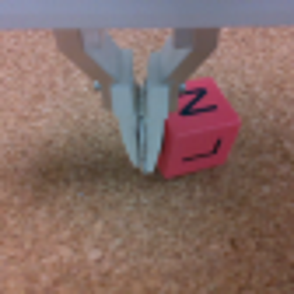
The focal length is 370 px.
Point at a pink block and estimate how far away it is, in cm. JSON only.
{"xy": [204, 131], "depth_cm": 16.5}
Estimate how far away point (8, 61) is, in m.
0.247
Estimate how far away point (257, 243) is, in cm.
17.3
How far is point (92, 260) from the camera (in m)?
0.169
